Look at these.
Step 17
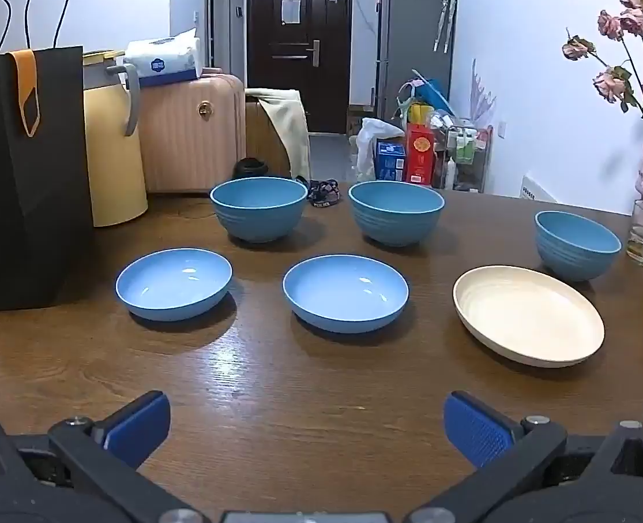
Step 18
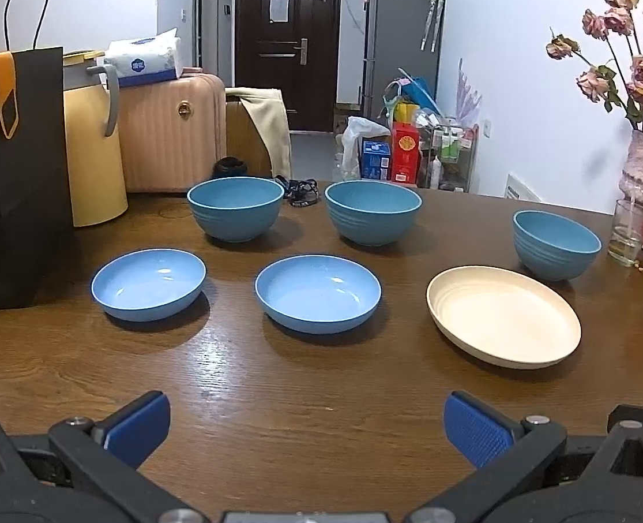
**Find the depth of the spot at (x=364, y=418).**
The camera is 0.367 m from the spot at (x=364, y=418).

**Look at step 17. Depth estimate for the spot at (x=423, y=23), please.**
2.894 m from the camera.

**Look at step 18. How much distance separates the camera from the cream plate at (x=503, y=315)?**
About 0.508 m.

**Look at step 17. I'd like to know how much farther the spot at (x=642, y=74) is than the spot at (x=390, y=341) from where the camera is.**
Roughly 0.386 m.

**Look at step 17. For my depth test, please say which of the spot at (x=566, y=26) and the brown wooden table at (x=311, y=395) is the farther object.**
The spot at (x=566, y=26) sits farther back.

